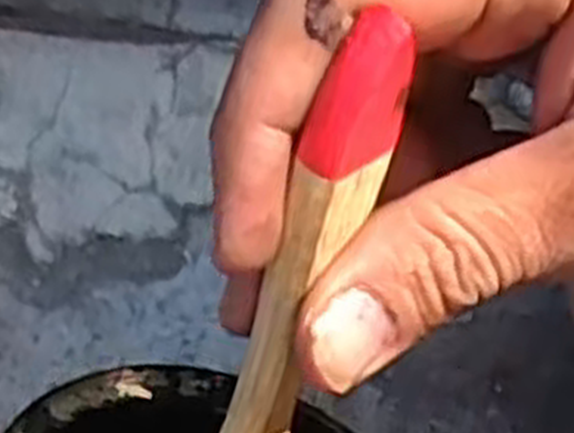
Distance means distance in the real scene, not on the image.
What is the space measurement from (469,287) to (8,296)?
0.378 meters

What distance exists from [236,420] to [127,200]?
0.325 meters

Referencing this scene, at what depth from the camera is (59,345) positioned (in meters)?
0.523

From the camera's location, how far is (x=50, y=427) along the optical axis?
23.9 centimetres

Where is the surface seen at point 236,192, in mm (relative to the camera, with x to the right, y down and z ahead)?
(-7, -3, 173)

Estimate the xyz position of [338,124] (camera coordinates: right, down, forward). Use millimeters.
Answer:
(7, -13, 168)

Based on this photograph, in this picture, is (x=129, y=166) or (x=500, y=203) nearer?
(x=500, y=203)

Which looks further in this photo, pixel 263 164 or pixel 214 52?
pixel 214 52

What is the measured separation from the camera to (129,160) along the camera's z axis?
0.523 m

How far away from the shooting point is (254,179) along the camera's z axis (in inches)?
6.77

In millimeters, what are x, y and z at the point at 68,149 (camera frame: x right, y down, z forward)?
(-96, -29, 528)

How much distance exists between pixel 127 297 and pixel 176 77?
0.099m

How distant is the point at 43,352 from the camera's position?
52.2cm

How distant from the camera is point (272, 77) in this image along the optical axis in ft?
0.554

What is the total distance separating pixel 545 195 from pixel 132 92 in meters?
0.363

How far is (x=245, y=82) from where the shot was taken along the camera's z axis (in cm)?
17.1

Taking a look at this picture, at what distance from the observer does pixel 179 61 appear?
52.0 cm

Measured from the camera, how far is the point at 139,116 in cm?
52.3

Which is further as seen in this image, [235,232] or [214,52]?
[214,52]

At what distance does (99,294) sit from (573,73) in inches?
14.63
